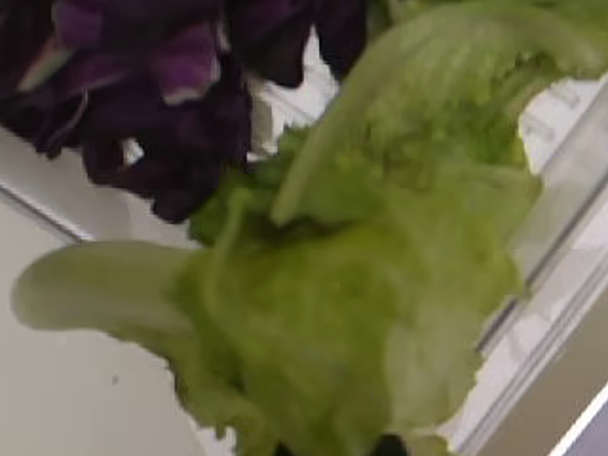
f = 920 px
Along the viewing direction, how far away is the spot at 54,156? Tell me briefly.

The z-distance from the camera to the spot at 54,156 is 9.5 in.

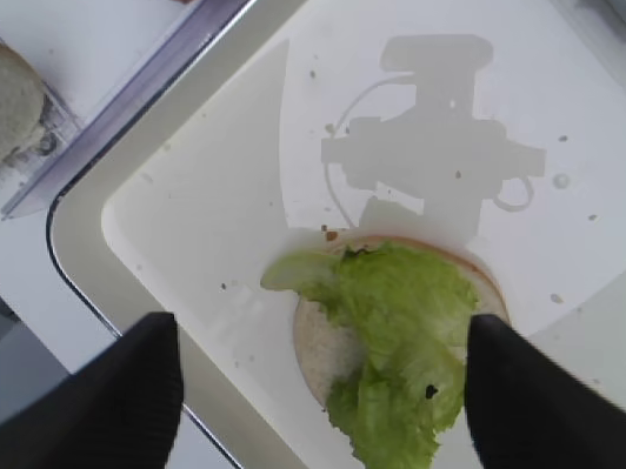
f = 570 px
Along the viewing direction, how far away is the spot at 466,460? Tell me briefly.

The z-distance from the camera to the spot at 466,460 is 10.5 in.

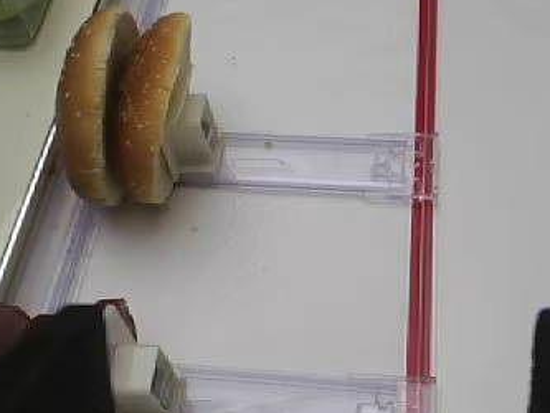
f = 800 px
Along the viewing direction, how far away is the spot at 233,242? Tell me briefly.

The z-distance from the camera to the spot at 233,242 is 15.3 in.

